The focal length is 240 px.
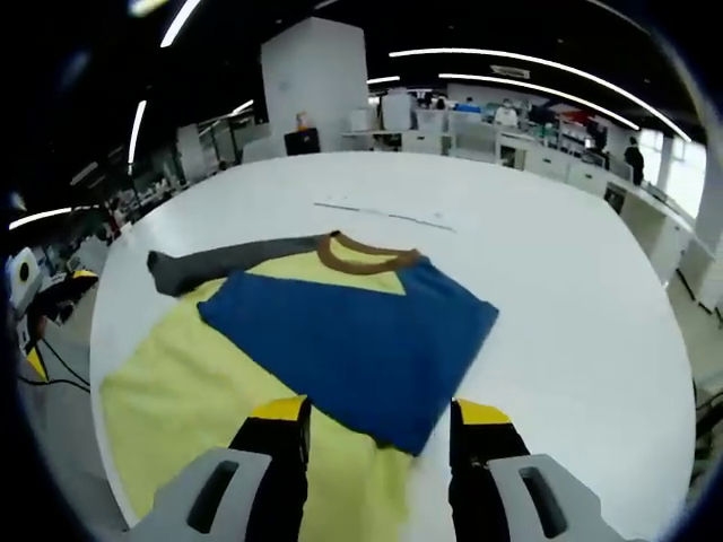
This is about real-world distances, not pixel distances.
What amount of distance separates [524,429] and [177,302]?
43.3 cm

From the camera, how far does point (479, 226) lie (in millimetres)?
349

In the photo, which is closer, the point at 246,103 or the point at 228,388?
the point at 228,388

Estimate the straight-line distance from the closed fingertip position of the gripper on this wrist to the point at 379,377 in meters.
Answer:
0.043

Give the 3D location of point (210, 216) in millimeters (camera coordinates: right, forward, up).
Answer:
(-465, 541, 211)

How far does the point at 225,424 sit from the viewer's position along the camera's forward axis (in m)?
0.143

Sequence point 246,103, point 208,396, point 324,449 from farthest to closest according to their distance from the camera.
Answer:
point 246,103 → point 208,396 → point 324,449

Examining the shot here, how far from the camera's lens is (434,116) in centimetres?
190.1

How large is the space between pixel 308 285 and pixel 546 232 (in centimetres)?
39.0

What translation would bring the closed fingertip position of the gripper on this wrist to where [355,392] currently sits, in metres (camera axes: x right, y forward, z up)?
(-0.025, 0.034, -0.018)

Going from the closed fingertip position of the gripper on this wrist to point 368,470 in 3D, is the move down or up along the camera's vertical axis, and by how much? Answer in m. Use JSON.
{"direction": "down", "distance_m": 0.058}

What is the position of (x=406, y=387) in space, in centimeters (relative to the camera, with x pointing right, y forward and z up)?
(2.2, 16.1, -6.9)

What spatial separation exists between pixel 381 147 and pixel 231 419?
10.385 ft

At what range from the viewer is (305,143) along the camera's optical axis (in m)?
2.373

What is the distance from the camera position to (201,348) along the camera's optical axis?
0.656 ft

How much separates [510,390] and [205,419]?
0.826 ft

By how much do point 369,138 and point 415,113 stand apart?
3.243 ft

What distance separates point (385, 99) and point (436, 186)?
2.306m

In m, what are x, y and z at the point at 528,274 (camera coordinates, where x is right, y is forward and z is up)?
(0.189, 0.254, 0.019)

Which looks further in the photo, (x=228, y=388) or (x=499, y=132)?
(x=499, y=132)

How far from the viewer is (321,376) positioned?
0.570ft

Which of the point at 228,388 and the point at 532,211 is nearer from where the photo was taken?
the point at 228,388

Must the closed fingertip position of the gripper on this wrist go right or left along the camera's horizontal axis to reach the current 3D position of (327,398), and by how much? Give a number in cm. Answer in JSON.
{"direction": "left", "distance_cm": 4.6}

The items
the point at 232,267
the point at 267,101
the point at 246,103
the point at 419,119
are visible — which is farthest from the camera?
the point at 246,103

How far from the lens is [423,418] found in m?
0.142

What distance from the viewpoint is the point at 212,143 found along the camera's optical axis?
3.541 meters

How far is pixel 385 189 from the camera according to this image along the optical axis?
0.505 metres
